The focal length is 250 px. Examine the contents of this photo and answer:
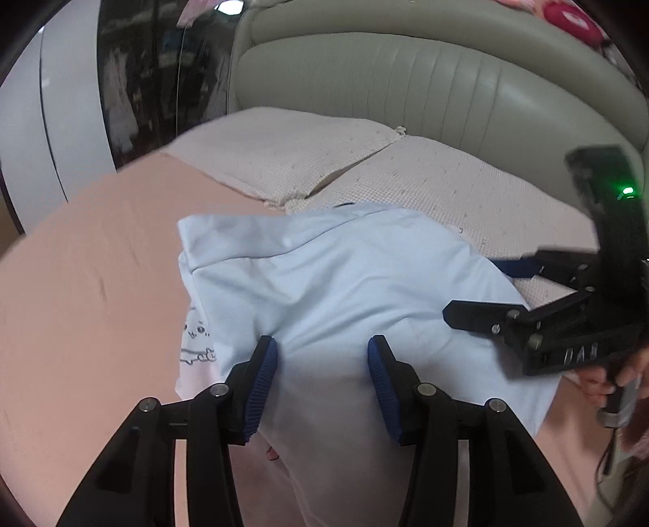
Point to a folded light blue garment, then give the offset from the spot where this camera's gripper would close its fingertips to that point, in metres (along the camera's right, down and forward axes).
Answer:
(340, 292), offset (0.011, -0.025, 0.015)

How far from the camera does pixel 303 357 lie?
0.412 feet

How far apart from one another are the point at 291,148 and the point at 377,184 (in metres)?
0.224

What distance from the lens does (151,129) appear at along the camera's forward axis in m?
1.047

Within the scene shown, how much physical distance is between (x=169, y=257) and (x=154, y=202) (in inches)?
8.23

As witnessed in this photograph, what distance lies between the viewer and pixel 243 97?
80.6cm

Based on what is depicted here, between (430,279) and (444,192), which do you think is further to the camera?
(444,192)

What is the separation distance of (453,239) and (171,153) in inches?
31.74

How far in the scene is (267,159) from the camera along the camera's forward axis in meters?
0.471

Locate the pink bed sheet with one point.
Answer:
(89, 283)

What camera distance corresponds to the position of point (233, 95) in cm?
83.5

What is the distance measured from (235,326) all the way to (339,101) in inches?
28.67

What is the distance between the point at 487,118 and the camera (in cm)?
39.0

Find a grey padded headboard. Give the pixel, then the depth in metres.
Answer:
(426, 81), 0.431 metres

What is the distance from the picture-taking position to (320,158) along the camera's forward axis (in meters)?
0.466

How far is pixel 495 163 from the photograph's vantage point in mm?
434

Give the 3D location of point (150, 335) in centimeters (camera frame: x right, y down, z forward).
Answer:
(-18.9, 6.7, 22.1)

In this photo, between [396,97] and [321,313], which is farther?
[396,97]

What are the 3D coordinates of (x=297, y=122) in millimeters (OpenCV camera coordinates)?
(-69, -426, 598)

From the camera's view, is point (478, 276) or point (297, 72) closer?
point (478, 276)
